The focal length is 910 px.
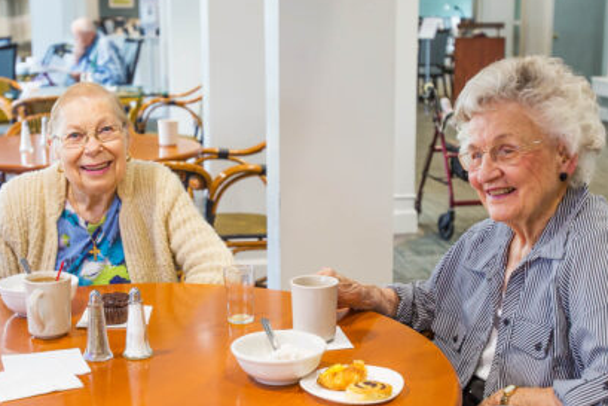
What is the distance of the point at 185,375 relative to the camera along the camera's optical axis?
58.2 inches

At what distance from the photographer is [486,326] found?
1.77 meters

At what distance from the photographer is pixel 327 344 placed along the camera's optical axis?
1.63 meters

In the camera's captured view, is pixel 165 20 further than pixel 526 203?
Yes

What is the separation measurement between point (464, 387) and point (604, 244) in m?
0.40

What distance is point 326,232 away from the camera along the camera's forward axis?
2.96 meters

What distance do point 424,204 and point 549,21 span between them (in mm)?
5361

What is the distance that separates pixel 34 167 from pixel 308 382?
2.34 metres

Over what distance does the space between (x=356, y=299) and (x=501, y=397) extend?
36 centimetres

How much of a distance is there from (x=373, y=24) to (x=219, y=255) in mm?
1039

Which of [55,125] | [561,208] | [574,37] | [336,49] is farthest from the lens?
[574,37]

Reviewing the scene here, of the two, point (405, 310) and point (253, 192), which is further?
point (253, 192)

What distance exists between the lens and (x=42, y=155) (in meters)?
3.72

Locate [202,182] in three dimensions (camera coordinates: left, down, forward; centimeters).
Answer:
(38, -8, 348)

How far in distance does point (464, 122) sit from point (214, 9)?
3.06m

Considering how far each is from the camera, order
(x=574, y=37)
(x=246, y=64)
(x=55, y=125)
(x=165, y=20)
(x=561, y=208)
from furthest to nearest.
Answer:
(x=574, y=37)
(x=165, y=20)
(x=246, y=64)
(x=55, y=125)
(x=561, y=208)

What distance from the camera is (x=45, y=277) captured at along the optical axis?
1768 millimetres

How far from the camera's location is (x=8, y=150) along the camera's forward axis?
12.9ft

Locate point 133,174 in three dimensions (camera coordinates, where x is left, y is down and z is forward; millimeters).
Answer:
(431, -71, 2302)

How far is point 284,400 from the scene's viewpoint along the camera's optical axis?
1.38 meters

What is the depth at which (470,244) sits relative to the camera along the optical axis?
1.92 m

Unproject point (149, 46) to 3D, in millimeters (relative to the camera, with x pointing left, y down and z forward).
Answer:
(2110, -2125, 12536)

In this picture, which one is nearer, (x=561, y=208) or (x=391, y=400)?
(x=391, y=400)
